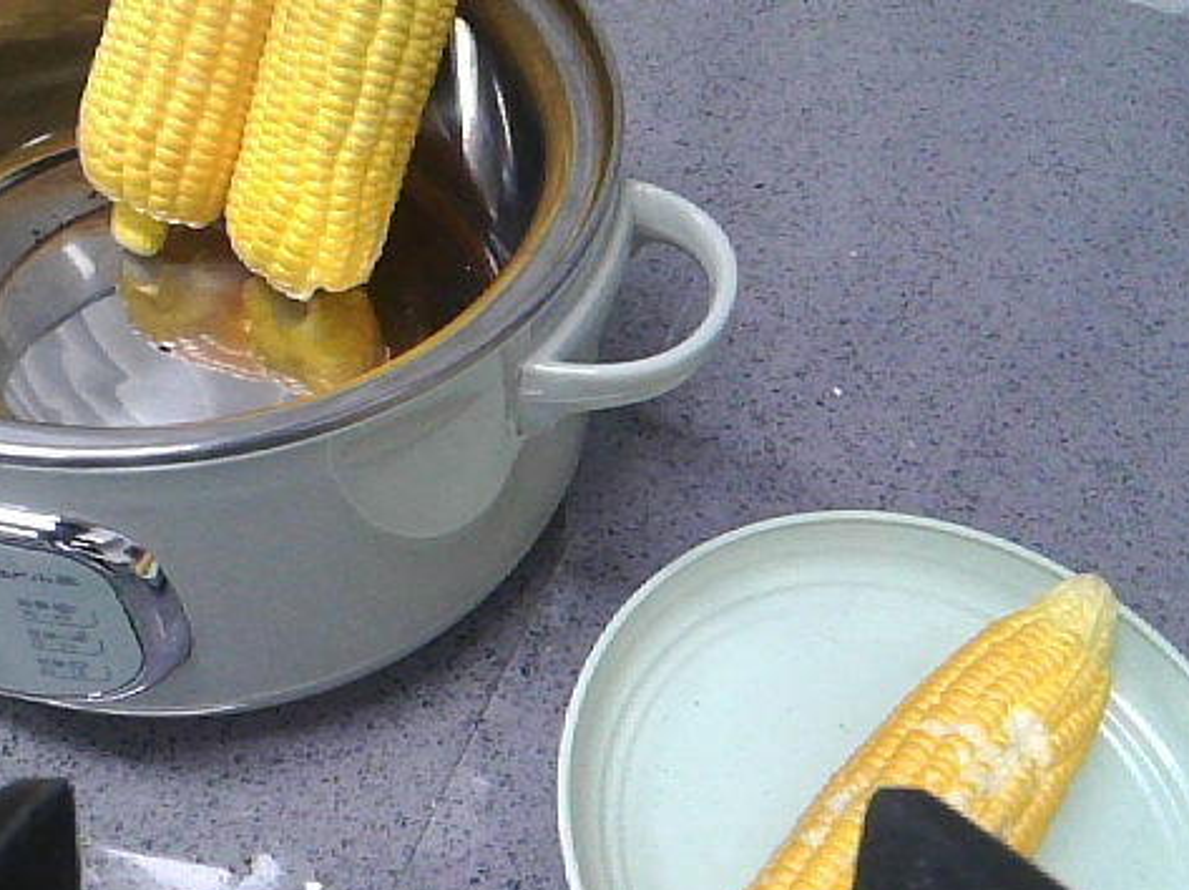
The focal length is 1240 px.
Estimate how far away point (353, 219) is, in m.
0.357
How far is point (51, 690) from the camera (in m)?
0.305
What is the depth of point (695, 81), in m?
0.549
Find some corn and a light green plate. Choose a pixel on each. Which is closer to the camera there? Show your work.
Corn: pixel (353, 64), depth ≈ 33.5 cm
Light green plate: pixel (742, 672), depth ≈ 37.5 cm
Comparison: 33.5 < 37.5
Answer: corn
